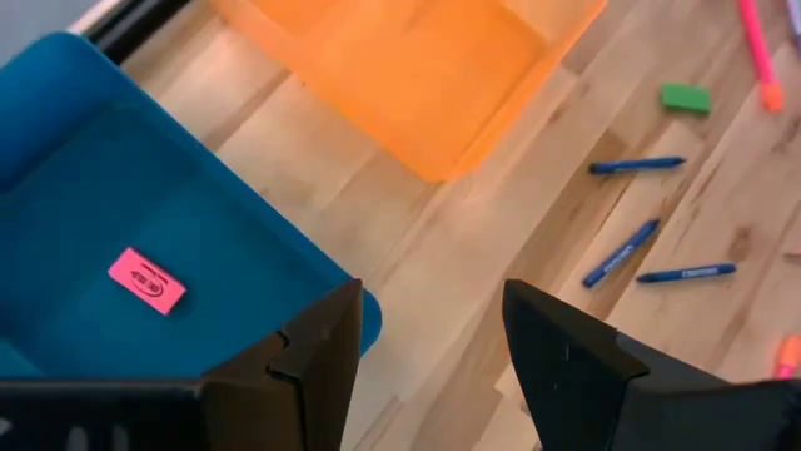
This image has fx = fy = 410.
Pushing the blue crayon at column 621, row 254 away from the pink eraser at column 138, row 274: right or left, camera view? Return JSON.
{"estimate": "right"}
When the wrist drifts left in the image from above the blue crayon at column 621, row 254, is it going toward or away from the pink eraser at column 138, row 274? Return JSON.
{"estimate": "toward"}
Suppose the picture is rotated 270 degrees clockwise. Is the blue bin at column 115, row 183 then in the bottom or top half? Return JSON.
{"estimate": "bottom"}
Does a rightward nudge carry the blue bin at column 115, row 183 away from the centre or toward the centre of the image? Return JSON.
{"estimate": "toward the centre"}
